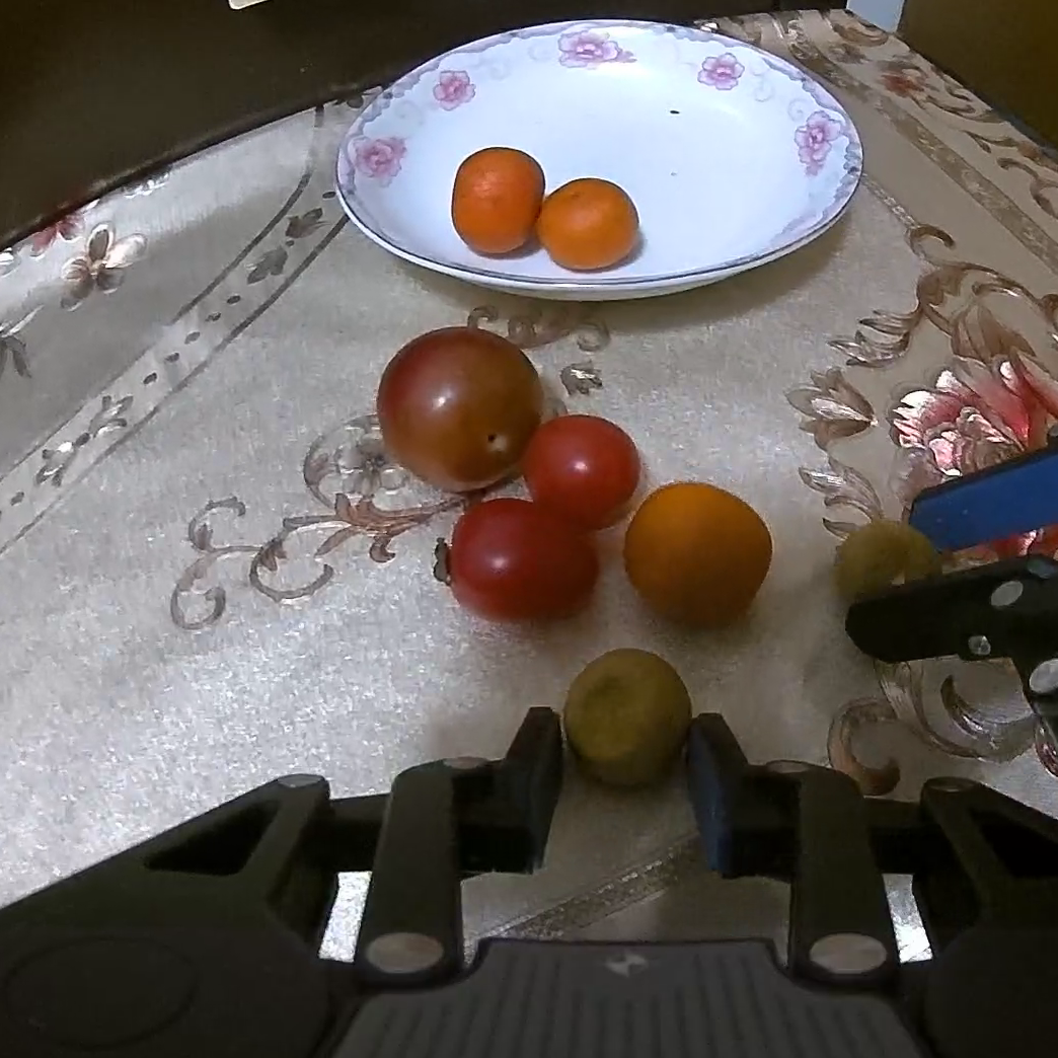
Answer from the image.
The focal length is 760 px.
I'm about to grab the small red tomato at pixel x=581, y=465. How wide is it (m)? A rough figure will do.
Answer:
Maybe 0.03 m.
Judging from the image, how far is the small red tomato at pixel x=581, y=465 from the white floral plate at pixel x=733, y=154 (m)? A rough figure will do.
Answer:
I'd say 0.16 m.
